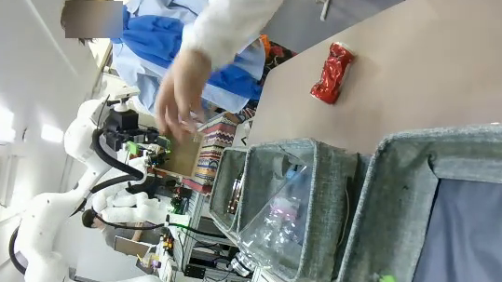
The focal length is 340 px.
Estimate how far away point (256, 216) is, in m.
0.698
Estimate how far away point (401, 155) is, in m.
0.389
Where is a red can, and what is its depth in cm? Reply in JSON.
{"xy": [327, 89], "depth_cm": 65.5}
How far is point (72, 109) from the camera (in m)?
4.469
